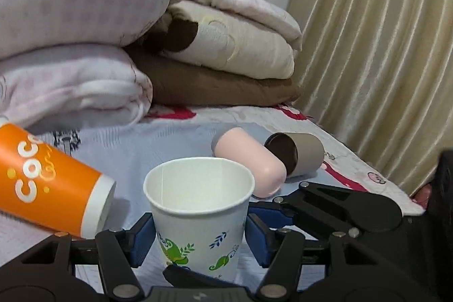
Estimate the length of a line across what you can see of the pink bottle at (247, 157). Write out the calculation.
Actual span ≈ 11.9 cm
Edge pixels: (221, 131), (278, 189)
Span in pixels = sqrt((278 - 221)^2 + (189 - 131)^2) = 81 px
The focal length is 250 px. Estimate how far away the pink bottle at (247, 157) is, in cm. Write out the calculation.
Depth = focal length * actual span / span in pixels = 250 * 11.9 / 81 = 36.7 cm
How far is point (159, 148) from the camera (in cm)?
37.6
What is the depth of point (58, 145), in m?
0.29
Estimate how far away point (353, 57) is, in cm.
97.3
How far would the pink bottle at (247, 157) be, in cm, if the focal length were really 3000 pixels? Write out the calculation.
Depth = focal length * actual span / span in pixels = 3000 * 11.9 / 81 = 440.7 cm
